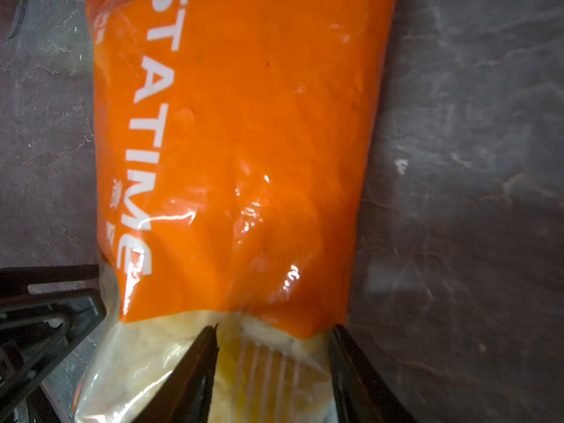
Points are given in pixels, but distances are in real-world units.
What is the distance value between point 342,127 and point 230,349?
0.09 m

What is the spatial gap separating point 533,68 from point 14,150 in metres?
0.47

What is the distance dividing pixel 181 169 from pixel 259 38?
0.05 meters

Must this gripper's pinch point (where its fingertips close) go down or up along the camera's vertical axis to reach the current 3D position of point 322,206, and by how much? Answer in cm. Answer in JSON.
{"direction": "up", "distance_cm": 5.0}

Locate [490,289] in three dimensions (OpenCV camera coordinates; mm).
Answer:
(72, 25, 87)

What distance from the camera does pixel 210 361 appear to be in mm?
85

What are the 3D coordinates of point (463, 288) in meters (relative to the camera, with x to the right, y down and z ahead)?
(0.065, 0.026, 0.091)

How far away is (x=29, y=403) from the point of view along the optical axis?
238mm

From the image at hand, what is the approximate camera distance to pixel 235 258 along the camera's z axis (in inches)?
3.46

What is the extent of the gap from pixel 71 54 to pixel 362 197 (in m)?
0.29

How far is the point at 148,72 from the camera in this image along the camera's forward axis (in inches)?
3.75

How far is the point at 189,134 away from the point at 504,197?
11.4 centimetres

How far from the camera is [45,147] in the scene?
0.24 metres

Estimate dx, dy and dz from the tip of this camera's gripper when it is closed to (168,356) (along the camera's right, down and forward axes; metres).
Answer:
(-0.040, 0.007, 0.000)

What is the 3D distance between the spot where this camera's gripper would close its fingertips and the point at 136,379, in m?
0.06

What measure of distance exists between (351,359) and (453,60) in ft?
0.34

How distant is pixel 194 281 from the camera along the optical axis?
0.301 ft

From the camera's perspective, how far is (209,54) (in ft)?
0.29

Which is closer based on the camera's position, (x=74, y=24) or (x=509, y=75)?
(x=509, y=75)

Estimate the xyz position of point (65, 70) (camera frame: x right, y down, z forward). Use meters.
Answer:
(-0.216, -0.131, 0.220)

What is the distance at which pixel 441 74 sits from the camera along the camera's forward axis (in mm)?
91

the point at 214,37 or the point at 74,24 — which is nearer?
the point at 214,37

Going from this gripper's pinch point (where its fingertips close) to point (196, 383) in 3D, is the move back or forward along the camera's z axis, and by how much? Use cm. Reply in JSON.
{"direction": "back", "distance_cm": 2.5}

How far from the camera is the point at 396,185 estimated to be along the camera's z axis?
9.9 cm
